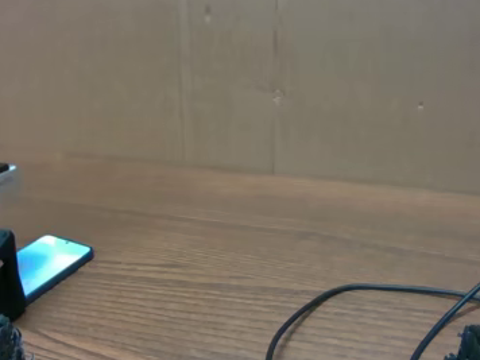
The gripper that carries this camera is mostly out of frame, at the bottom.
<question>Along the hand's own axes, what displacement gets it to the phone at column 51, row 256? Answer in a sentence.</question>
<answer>It's 20.4 cm to the left, 18.3 cm down and 30.6 cm forward in the gripper's frame.</answer>
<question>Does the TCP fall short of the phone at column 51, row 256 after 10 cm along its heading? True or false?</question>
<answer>True</answer>
